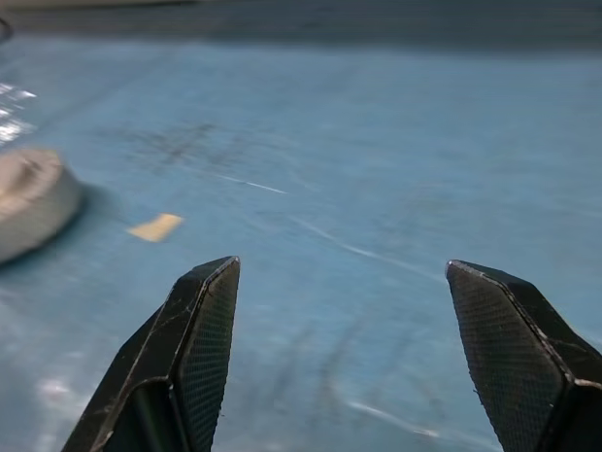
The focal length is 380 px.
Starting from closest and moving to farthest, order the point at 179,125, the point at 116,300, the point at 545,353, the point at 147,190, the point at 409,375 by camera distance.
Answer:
the point at 545,353 < the point at 409,375 < the point at 116,300 < the point at 147,190 < the point at 179,125

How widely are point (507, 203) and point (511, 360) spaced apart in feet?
0.54

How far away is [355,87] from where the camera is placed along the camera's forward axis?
350 millimetres

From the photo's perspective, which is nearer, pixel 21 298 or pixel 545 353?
pixel 545 353

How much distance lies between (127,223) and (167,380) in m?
0.24

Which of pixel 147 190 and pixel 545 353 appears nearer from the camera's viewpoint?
pixel 545 353

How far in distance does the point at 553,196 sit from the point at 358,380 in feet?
0.49

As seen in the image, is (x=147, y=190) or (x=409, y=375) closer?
(x=409, y=375)

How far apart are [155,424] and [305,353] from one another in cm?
11.9

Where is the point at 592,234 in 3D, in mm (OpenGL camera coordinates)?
(144, -4, -190)

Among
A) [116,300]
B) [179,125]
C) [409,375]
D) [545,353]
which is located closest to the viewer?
[545,353]

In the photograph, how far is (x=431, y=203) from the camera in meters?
0.23

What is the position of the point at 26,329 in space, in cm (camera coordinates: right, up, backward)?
(-15.7, -5.9, -21.7)

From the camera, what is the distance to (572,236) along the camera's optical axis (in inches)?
7.51

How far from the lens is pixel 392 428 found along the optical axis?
145mm

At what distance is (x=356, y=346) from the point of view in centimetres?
17.2

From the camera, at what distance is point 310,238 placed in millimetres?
225

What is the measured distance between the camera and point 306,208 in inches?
9.66

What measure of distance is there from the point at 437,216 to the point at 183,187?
0.18m

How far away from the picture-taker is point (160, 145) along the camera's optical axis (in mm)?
345

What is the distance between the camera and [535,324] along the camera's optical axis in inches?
2.71

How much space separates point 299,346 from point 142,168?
22.2 cm

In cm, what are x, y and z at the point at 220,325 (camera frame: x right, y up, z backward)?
(-1.8, -2.2, -8.4)
